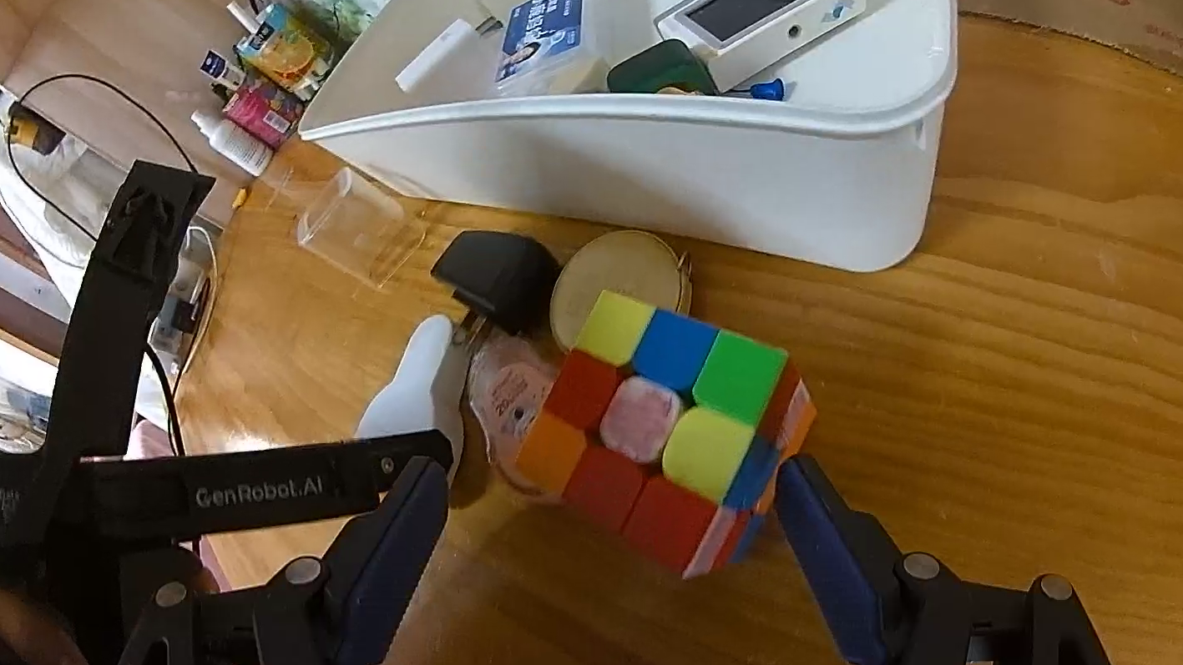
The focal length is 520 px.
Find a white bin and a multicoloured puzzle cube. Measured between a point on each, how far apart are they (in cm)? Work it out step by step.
White bin: at (826, 173), depth ≈ 10.9 cm
Multicoloured puzzle cube: at (669, 422), depth ≈ 11.4 cm
Gap in the image plane ≈ 6.8 cm
Depth gap = 11.4 - 10.9 = 0.5 cm
Distance = sqrt(gap in the image plane^2 + depth gap^2) = sqrt(6.8^2 + 0.5^2) = 6.8 cm
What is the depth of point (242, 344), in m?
0.374
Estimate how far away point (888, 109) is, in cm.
8.0
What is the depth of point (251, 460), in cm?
10.4
